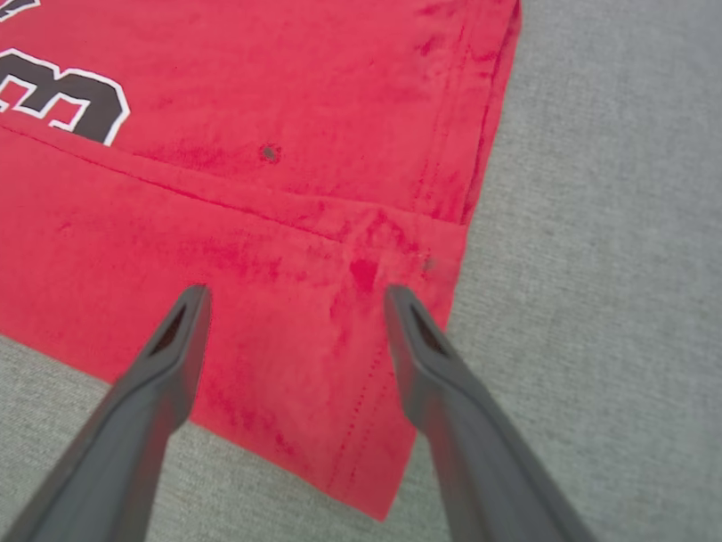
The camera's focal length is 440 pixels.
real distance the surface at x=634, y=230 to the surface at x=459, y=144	7.2cm
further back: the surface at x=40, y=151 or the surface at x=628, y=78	the surface at x=628, y=78
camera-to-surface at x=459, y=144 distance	17.7cm
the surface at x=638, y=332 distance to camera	16.6cm
